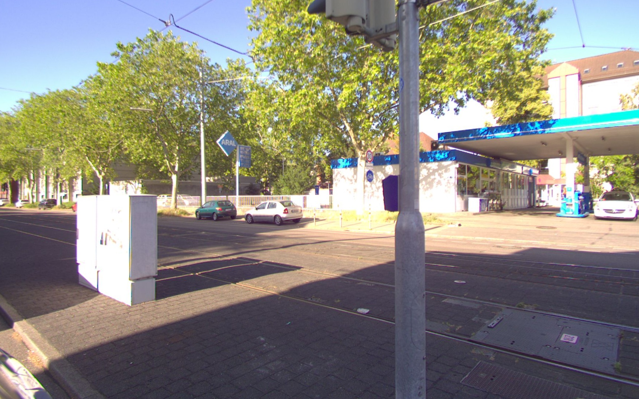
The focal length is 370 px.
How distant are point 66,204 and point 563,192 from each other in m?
76.6

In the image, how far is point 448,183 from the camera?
23193 millimetres

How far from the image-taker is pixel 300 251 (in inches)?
365

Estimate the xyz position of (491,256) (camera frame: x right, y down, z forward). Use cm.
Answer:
(389, 124, 845)

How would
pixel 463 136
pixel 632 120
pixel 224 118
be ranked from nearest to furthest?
pixel 632 120
pixel 463 136
pixel 224 118

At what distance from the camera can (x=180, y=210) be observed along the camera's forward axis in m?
31.5

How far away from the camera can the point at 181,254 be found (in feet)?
29.5

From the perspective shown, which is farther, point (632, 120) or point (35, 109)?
point (35, 109)

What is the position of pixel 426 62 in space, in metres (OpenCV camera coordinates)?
(0.57, -0.71, 1.97)

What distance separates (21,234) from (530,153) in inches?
1267

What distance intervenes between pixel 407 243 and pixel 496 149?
18567mm

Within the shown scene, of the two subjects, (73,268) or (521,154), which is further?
(521,154)

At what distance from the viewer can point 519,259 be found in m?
8.05

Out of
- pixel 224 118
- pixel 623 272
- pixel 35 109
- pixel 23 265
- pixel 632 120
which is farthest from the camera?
pixel 35 109

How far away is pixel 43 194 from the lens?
76.7m

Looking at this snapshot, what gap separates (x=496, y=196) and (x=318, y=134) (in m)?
13.3

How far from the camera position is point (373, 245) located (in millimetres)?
10687

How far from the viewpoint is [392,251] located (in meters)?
9.27

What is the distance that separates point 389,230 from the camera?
17434 millimetres

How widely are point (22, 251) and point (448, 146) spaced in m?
22.7

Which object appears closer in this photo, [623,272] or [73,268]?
[623,272]

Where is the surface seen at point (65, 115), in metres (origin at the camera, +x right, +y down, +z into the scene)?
(-25.73, -8.24, 36.43)

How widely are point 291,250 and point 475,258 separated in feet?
14.2
